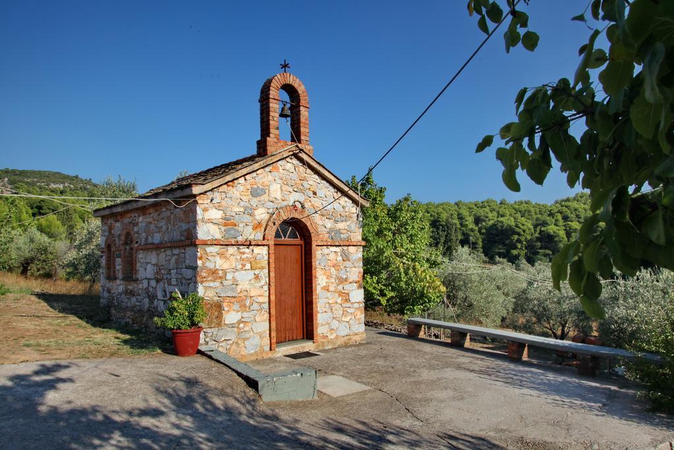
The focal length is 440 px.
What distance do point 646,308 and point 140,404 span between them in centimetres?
1112

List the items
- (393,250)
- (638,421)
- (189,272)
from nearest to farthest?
(638,421) < (189,272) < (393,250)

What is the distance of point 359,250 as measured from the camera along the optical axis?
11.2 meters

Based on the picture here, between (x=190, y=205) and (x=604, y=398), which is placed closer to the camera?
(x=604, y=398)

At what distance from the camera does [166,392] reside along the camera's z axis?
19.6 feet

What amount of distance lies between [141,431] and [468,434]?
396 centimetres

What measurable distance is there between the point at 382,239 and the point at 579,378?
8671 mm

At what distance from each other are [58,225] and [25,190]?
428 cm

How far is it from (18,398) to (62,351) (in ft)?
8.26

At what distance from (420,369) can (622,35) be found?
26.8 feet

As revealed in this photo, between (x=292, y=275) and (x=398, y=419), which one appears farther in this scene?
(x=292, y=275)

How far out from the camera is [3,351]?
7.46m

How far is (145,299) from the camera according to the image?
406 inches

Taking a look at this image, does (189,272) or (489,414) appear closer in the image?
(489,414)

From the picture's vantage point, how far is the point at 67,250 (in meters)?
23.3

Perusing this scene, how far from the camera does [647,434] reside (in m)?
5.57

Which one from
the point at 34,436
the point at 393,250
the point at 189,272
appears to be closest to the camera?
the point at 34,436

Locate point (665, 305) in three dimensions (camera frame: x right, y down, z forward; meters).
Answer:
(7.96, 1.95, 10.69)

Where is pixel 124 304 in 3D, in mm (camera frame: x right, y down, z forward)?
(-5426, 2037, 11254)

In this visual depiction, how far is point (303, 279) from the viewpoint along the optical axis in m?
10.3

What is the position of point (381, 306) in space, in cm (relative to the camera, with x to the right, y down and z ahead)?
(169, 310, 1683)

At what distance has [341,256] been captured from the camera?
10758 millimetres

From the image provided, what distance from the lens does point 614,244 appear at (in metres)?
1.43
